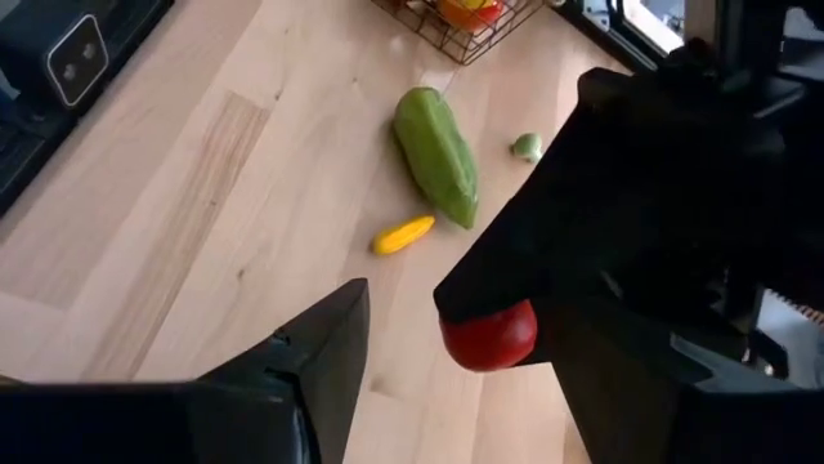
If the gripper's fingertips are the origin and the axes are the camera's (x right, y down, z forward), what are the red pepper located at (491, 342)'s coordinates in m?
(0.012, 0.011, 0.006)
